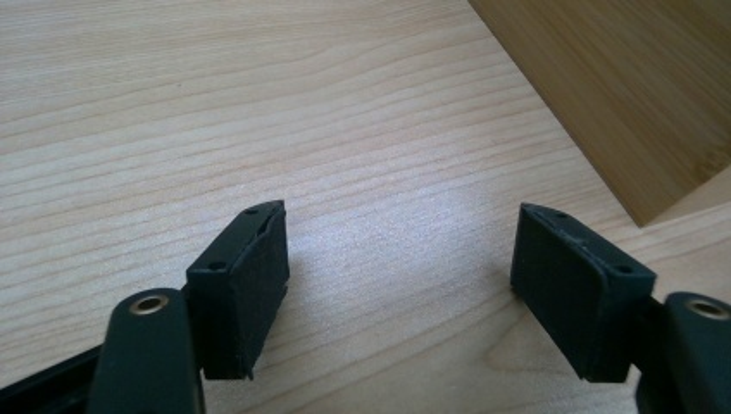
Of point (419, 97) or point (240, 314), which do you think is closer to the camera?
point (240, 314)

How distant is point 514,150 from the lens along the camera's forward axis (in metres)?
0.130

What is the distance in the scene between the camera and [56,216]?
114mm

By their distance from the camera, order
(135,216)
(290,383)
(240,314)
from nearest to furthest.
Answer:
(240,314)
(290,383)
(135,216)

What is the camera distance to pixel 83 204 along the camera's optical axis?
11.6 cm

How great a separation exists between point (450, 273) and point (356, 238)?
0.029m

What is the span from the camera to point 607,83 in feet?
0.373

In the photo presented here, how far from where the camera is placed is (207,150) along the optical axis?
128 millimetres

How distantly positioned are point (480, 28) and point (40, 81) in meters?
0.179

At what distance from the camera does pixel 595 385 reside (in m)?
0.094

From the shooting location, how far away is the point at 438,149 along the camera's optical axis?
0.130m

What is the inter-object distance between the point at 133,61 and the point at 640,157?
7.26 inches

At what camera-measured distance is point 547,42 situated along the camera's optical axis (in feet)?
0.440

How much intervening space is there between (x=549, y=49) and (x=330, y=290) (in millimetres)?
114

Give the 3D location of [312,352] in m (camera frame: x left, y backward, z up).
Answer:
(0.014, -0.096, -0.037)

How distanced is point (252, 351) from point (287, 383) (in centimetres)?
2.8

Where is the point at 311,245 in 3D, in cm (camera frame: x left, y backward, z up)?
(1.6, -11.1, -1.1)

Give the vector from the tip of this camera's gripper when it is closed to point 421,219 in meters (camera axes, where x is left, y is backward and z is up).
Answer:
(-0.008, -0.003, 0.004)

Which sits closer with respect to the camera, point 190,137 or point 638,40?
point 638,40

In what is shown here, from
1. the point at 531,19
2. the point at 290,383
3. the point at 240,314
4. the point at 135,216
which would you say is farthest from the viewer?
the point at 531,19

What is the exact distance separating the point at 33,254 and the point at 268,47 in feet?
0.356

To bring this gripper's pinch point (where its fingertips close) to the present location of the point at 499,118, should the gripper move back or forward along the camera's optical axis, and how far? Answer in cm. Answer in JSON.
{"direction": "forward", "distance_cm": 2.4}

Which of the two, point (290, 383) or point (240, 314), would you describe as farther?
point (290, 383)

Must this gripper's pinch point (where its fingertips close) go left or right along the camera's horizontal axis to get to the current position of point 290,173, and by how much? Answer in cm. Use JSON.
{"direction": "left", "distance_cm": 3.4}

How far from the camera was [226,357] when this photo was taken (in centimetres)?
6.6

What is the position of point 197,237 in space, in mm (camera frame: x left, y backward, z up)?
(50, -112, -9)

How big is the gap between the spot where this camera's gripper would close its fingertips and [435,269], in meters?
0.016
